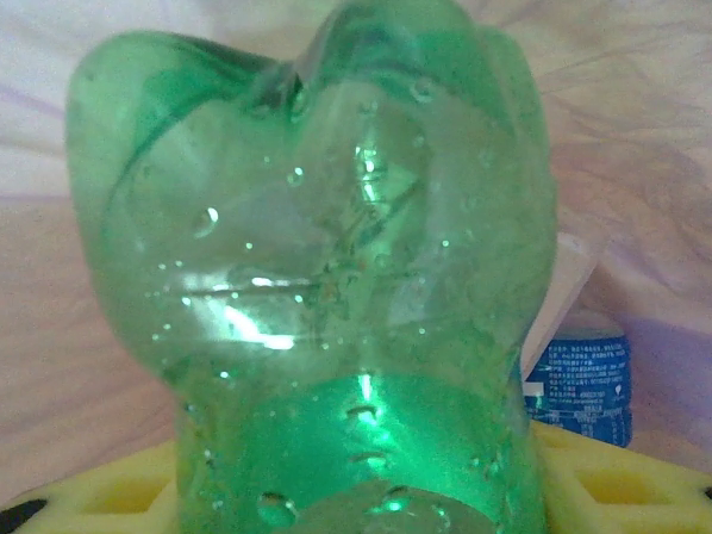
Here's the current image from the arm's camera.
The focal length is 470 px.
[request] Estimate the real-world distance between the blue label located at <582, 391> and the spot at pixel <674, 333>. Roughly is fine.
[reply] 4cm.
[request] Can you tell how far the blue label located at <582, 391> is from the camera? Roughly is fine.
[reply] 18cm.
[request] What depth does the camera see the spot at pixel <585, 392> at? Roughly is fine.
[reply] 18cm.
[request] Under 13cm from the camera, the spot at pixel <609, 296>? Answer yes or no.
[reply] No.
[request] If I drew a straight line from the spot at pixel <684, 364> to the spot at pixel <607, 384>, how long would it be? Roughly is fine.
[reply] 3cm.
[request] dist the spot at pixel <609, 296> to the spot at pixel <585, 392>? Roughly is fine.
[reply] 4cm.
